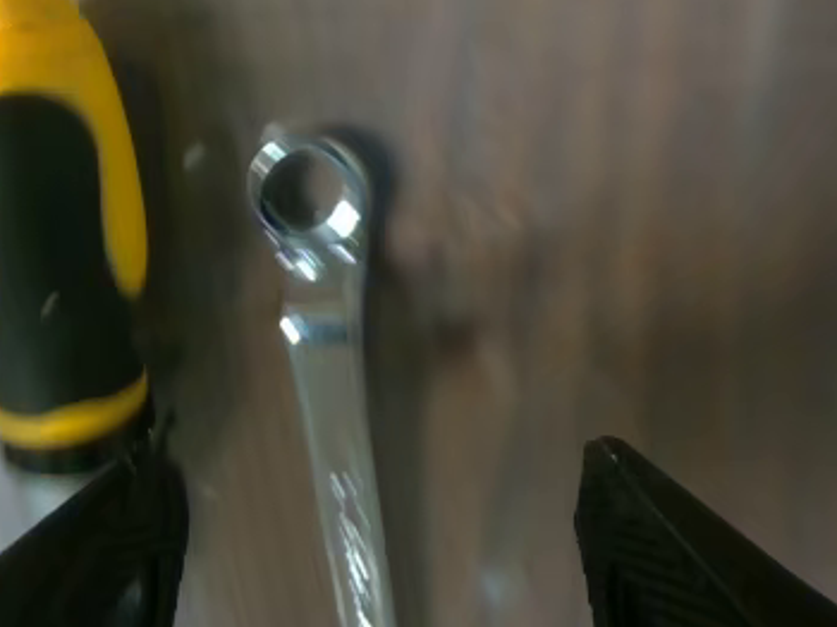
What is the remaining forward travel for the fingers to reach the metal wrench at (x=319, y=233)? 5.1 cm.
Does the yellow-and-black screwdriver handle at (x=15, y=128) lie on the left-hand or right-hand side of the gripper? Left.
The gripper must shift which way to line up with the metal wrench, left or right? Left.
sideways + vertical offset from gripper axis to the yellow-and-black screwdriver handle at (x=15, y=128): Left by 4.7 cm / up by 4.0 cm.
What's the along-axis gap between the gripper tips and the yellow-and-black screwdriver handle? 2.3 cm.
